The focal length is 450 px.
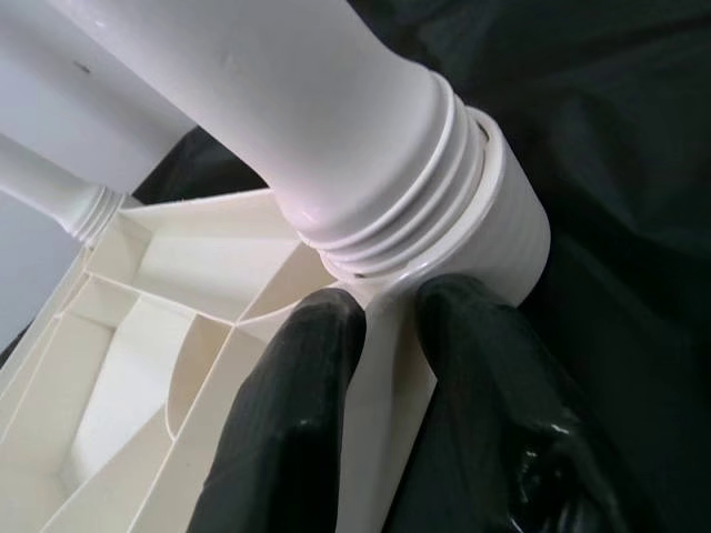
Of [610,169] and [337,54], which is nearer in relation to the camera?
[337,54]

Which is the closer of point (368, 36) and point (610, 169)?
point (368, 36)

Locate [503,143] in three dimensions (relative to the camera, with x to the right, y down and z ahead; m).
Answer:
(0.032, -0.026, 0.096)

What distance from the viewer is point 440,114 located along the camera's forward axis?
0.085 meters

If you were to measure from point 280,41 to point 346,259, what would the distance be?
45mm

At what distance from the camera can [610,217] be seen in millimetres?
103

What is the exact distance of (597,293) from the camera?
0.100 meters

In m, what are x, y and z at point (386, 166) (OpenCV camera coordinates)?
(0.006, -0.018, 0.082)

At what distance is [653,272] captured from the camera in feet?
0.314

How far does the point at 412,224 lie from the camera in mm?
87

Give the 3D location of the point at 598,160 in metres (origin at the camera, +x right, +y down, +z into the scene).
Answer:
(0.062, -0.026, 0.113)

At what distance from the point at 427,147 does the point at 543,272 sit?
0.050 meters

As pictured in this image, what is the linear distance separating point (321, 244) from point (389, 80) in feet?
0.118

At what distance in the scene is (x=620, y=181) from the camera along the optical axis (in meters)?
0.107

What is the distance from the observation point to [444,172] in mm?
86

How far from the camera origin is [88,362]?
28.9 cm

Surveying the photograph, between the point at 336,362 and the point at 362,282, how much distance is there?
33 mm

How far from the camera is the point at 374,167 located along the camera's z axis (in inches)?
3.23

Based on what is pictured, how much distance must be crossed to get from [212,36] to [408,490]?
0.358 ft
